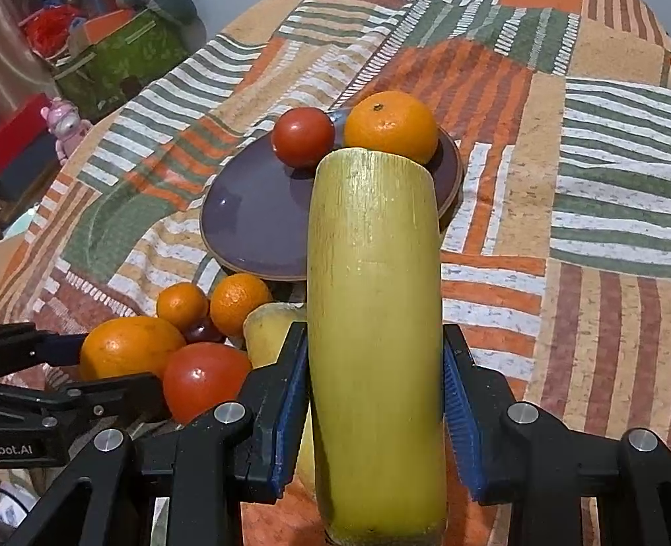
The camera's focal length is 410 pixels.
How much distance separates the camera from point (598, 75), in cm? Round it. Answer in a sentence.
The z-distance from the camera to point (598, 75) is 34 centimeters.
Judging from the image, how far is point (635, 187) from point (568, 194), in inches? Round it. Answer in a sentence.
The distance of point (635, 187) from point (568, 194) is about 2 inches.
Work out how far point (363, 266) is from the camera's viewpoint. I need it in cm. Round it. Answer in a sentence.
The depth of point (363, 266) is 10 centimeters.
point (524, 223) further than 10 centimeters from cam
Yes
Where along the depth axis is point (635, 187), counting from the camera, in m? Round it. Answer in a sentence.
From where the picture was taken, point (635, 187) is about 0.21 meters away.
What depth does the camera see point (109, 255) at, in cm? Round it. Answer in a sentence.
From the viewpoint of this photo, point (109, 255) is 31 centimeters away.
